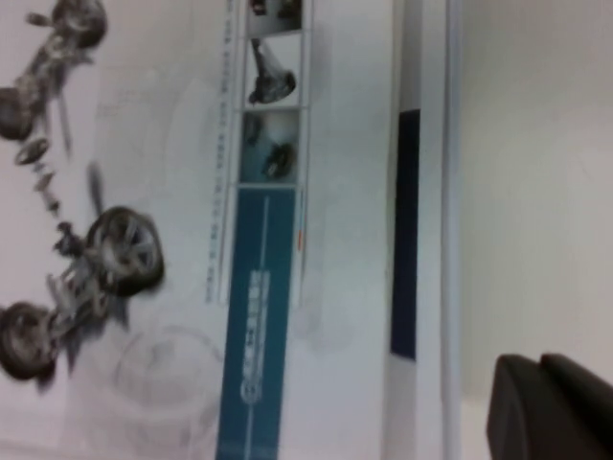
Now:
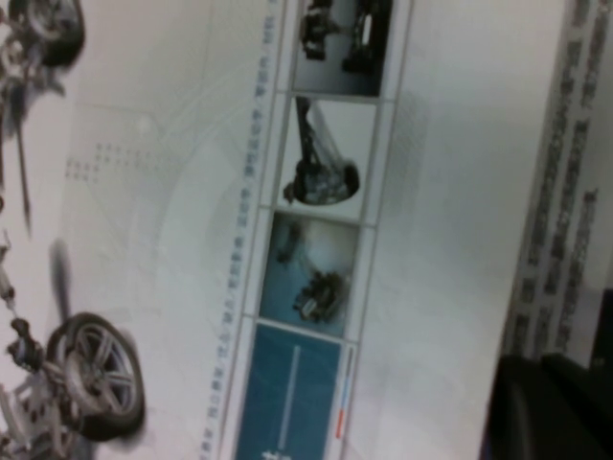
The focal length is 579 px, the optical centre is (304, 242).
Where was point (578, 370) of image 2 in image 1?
on the gripper
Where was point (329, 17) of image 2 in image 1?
out of view
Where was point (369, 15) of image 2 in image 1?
out of view
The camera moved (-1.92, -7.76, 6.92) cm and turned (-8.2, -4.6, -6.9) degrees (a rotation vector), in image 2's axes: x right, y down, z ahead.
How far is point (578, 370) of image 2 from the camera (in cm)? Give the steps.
Same point in image 1: it moves with the camera, so can't triangulate
Estimated depth ≈ 10.6 cm
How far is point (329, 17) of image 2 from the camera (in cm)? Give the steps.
Same point in image 1: out of view, so can't triangulate
Estimated depth ≈ 12.7 cm
